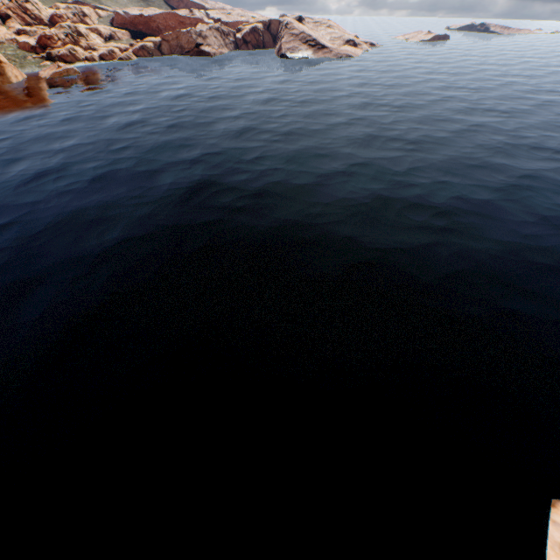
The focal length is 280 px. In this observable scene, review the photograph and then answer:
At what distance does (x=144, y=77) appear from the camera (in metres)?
77.4

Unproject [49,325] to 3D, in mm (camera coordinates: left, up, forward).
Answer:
(15246, -2980, 18516)

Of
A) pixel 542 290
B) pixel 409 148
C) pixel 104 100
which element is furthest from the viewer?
pixel 104 100

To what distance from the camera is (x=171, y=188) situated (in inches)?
1257

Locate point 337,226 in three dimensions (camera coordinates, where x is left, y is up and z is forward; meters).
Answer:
(-5.47, 5.14, 26.72)

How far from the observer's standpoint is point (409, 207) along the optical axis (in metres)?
29.1

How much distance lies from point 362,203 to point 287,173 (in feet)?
34.9

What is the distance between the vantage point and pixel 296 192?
103 ft

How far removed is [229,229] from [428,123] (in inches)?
1744

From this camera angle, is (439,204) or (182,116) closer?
(439,204)

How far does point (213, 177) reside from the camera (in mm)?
34000

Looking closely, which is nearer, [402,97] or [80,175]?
[80,175]

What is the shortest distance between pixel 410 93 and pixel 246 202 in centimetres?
6014

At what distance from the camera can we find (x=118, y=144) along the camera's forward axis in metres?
41.5

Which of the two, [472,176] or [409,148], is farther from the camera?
[409,148]

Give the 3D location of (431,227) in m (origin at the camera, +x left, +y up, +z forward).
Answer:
(-14.40, 4.94, 26.56)

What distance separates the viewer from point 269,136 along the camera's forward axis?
44.1m

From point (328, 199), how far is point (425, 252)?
38.0ft

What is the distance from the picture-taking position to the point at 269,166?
119ft

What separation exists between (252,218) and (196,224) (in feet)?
17.7

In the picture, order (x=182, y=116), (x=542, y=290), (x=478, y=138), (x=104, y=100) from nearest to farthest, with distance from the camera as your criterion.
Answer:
(x=542, y=290) → (x=478, y=138) → (x=182, y=116) → (x=104, y=100)

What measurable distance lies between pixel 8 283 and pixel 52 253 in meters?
3.84

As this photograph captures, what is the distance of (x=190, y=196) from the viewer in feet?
101
